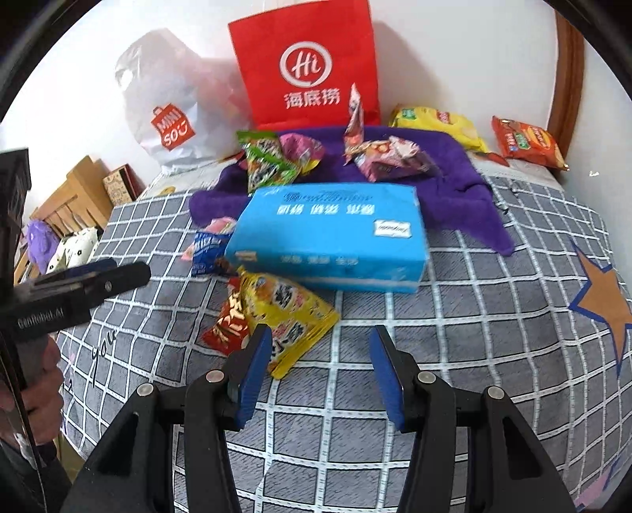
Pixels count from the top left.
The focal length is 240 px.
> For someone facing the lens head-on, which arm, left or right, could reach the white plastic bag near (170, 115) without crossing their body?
right
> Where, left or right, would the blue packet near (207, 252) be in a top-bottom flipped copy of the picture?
left
